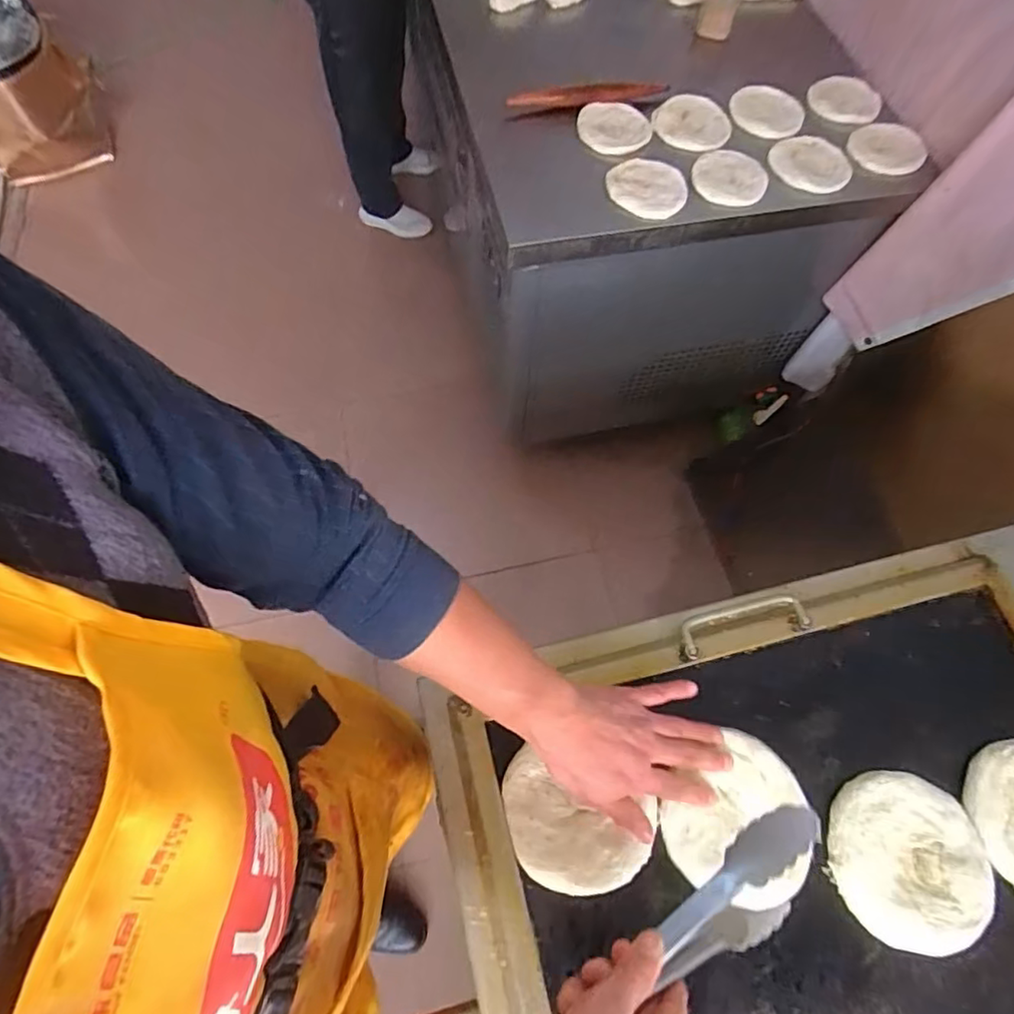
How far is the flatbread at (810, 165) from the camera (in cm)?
103.9
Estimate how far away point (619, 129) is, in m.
1.051
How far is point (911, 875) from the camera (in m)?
0.510
